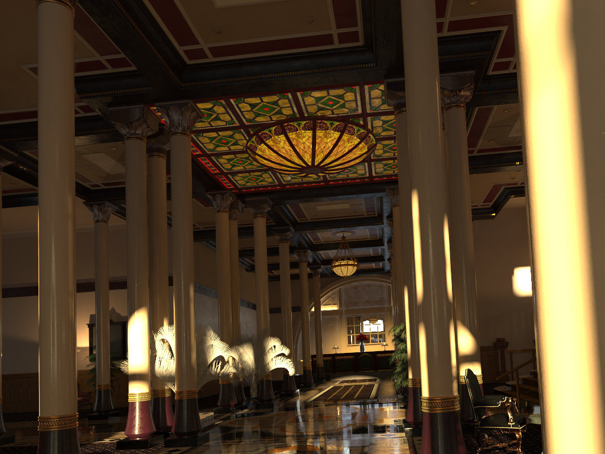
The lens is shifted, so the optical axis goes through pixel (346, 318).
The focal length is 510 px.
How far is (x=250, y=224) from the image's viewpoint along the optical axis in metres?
18.5

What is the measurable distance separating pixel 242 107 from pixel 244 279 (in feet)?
55.2

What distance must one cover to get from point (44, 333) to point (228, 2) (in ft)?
16.2

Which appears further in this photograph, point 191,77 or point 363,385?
point 363,385

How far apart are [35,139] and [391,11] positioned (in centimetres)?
743

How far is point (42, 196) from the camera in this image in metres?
5.38

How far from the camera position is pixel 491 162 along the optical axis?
1310 cm

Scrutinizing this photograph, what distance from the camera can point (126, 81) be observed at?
852 centimetres

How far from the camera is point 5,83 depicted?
8566mm

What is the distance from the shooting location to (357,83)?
914cm

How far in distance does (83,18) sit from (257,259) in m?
7.84

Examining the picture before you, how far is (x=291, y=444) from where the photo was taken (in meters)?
8.12

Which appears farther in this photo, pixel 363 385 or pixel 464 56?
pixel 363 385

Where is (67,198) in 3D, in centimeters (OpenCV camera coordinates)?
(-295, -127, 546)

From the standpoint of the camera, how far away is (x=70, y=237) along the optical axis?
215 inches

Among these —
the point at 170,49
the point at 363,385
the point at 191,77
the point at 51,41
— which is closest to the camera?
the point at 51,41

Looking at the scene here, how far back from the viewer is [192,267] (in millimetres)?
8885

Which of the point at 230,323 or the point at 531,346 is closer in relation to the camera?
the point at 230,323

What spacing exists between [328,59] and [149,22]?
2678 millimetres

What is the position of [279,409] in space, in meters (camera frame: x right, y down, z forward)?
(-1.64, 2.40, 13.60)

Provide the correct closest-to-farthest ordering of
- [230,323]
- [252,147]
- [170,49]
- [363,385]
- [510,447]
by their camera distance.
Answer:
[510,447] → [170,49] → [252,147] → [230,323] → [363,385]

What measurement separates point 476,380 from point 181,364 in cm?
485

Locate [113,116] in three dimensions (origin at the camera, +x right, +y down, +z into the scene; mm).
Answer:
(-4022, -3496, 8902)
